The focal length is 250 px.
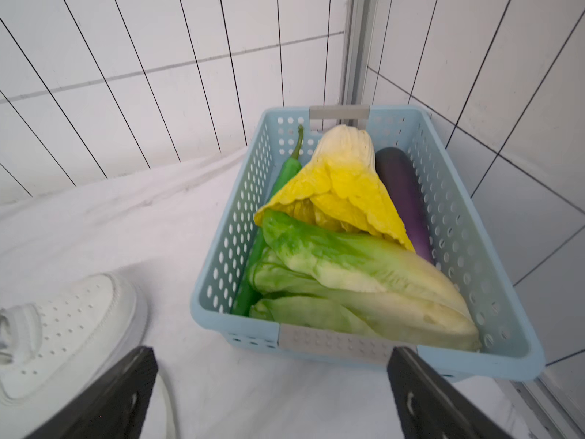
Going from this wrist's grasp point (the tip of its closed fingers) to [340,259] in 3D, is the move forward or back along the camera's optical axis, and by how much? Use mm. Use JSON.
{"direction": "forward", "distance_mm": 89}

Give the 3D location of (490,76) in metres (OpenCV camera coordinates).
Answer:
(0.185, -0.125, 0.248)

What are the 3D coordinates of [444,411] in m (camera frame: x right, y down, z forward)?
(0.041, 0.048, 0.070)

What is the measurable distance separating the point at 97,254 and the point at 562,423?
479 mm

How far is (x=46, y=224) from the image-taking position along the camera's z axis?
345mm

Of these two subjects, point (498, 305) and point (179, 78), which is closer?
point (498, 305)

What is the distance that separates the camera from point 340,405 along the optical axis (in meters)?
0.20

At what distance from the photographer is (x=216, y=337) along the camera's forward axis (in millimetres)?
233

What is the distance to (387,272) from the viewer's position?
7.26 inches

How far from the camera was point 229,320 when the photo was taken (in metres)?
0.16

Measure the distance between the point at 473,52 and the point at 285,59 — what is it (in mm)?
233

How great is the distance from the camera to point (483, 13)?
0.799ft

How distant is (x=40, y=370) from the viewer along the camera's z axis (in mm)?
171

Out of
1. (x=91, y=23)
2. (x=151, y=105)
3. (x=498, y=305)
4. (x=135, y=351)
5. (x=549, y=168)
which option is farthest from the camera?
(x=151, y=105)

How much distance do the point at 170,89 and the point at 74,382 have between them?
0.36 meters

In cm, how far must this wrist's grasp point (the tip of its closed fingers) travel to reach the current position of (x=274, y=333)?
6.0

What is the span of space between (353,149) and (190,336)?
25.5 centimetres

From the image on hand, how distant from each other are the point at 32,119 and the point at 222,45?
30.7 cm

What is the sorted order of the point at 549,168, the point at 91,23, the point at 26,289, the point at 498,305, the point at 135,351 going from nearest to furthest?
1. the point at 135,351
2. the point at 498,305
3. the point at 549,168
4. the point at 26,289
5. the point at 91,23

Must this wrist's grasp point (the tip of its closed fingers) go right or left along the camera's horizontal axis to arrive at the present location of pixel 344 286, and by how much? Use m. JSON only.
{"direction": "right", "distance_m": 0.043}

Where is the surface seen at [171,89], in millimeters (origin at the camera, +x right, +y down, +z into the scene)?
(-187, -186, 362)

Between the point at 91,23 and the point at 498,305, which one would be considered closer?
the point at 498,305

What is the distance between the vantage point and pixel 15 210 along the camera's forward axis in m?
0.37

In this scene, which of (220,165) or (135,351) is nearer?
(135,351)

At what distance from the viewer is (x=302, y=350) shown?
0.15m

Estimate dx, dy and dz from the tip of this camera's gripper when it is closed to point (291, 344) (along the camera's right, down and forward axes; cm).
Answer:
(0.7, 2.0, 5.4)

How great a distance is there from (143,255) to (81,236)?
4.48 inches
